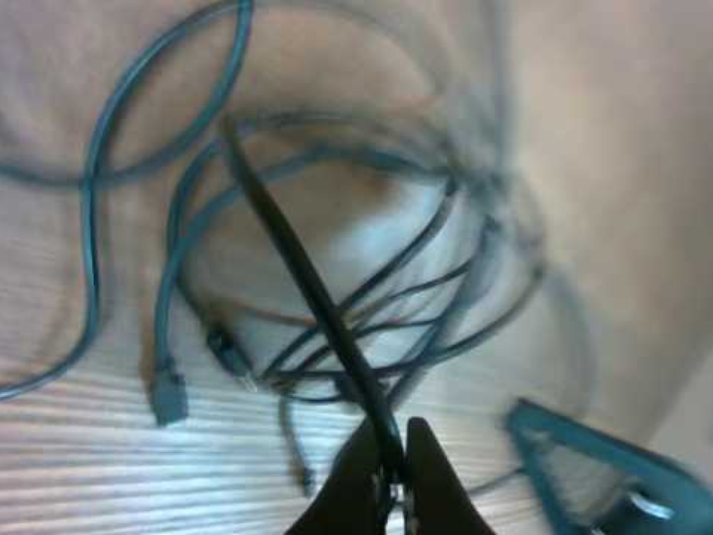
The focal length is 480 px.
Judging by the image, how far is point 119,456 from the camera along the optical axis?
200 mm

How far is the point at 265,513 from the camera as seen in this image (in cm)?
26.8

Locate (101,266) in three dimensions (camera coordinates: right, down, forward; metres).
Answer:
(-0.082, 0.000, 0.164)

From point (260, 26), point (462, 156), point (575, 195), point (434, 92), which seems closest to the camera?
point (260, 26)

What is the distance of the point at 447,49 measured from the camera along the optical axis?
199 millimetres

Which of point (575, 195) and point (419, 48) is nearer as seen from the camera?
point (419, 48)

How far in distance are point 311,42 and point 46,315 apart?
12.5cm

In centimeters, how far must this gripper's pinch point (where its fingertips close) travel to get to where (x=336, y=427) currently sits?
18.4

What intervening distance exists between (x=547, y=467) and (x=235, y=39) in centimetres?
19.8

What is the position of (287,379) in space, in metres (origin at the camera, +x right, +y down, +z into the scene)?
(-0.032, 0.053, 0.233)

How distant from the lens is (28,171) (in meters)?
0.142

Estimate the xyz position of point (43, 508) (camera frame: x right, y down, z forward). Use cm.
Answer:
(-11.8, 9.2, 19.2)

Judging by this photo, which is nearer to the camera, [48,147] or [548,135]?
[48,147]

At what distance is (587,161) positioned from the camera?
29.3cm

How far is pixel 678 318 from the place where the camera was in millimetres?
547

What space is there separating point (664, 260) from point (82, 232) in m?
0.480

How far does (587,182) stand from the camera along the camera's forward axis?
30.3cm

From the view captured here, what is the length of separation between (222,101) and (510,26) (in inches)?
5.31

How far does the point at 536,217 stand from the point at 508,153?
0.060 m

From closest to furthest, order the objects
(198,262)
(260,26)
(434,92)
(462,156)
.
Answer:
(260,26) → (198,262) → (434,92) → (462,156)

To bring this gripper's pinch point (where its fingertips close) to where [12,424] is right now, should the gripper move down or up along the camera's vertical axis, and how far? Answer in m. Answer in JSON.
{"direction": "down", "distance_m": 0.019}

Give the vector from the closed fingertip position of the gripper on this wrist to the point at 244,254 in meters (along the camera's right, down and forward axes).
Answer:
(-0.051, -0.039, 0.096)

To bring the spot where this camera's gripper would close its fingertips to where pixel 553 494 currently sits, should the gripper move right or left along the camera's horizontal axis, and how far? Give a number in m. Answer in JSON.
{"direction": "right", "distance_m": 0.072}

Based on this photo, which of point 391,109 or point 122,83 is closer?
point 122,83

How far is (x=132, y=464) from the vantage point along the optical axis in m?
0.205

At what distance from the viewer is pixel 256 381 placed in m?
0.222
